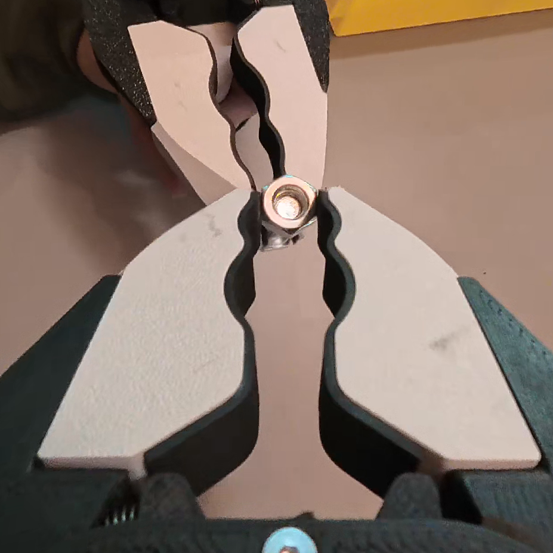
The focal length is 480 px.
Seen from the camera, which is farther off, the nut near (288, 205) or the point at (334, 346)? The nut near (288, 205)
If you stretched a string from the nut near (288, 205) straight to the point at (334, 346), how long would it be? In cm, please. Approx. 7.3 cm
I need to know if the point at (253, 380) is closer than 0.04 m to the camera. Nope
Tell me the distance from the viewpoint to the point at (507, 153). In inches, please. Approx. 13.2 in
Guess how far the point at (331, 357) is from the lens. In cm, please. Approx. 8.0 cm
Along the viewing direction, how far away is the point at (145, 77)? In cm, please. Approx. 16.5 cm
